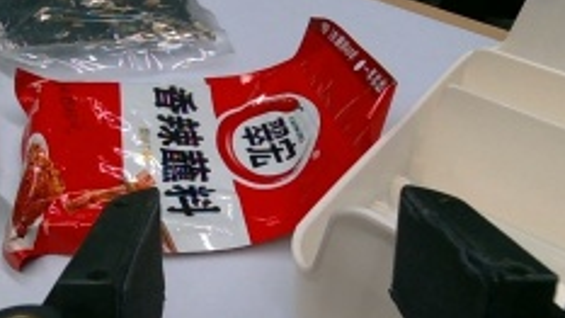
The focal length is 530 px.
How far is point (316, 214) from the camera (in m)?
0.197
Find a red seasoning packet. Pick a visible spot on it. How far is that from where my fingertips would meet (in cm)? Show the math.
Where the fingertips would meet: at (276, 220), depth ≈ 11.2 cm
Red seasoning packet: at (243, 142), depth ≈ 31.4 cm
Ahead = object depth - fingertip depth = 31.4 - 11.2 = 20.2 cm
Right of the fingertips ≈ -0.3 cm
Down from the fingertips ≈ -3.5 cm
Distance = √(ahead² + right² + down²) = √(20.2² + (-0.3)² + (-3.5)²) = 20.5 cm
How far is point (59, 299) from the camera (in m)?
0.070
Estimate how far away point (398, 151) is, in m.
0.256
